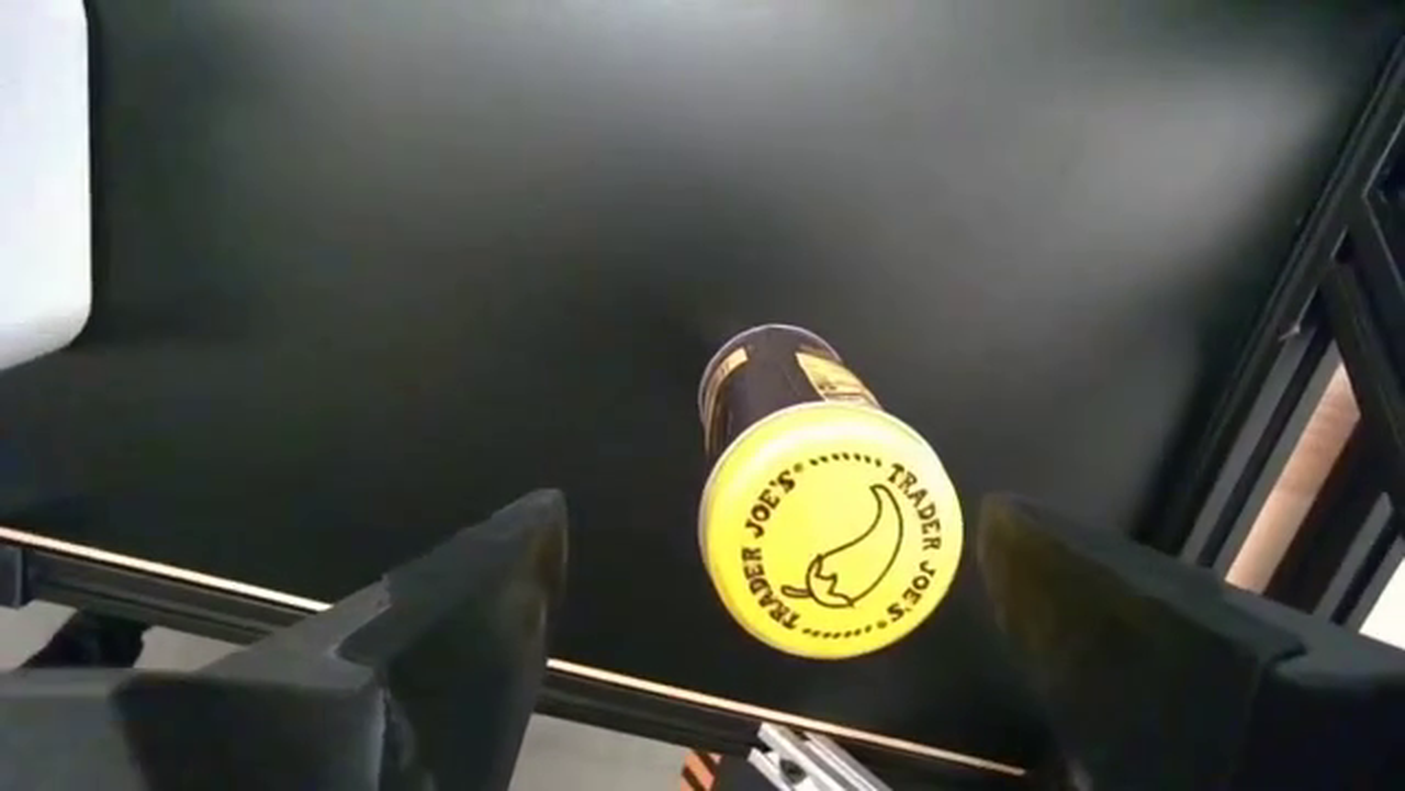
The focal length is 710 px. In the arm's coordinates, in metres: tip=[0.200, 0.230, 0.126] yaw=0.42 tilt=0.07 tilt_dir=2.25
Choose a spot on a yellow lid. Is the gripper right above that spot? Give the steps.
Yellow lid: pixel (830, 506)
Spot straight below the gripper: (770, 463)
Error right in the image ≈ 0.012 m
Error up in the image ≈ -0.008 m
Image right, in the arm's axes = (cos(yaw), sin(yaw)) = (cos(0.42), sin(0.42)) = (0.913, 0.408)
Image up, in the arm's axes = (-sin(yaw), cos(yaw)) = (-0.408, 0.913)
Move = error right × image right + error up × image up = 0.012 × (0.913, 0.408) + (-0.008) × (-0.408, 0.913) = (0.014, -0.002) m
Goal = tip + move = (0.200, 0.230) + (0.014, -0.002) = (0.214, 0.228) m
Distance to move = √(0.014² + (-0.002)²) = 0.014 m
Lined up (within 0.02 m)? 0.014 < 0.02, so yes
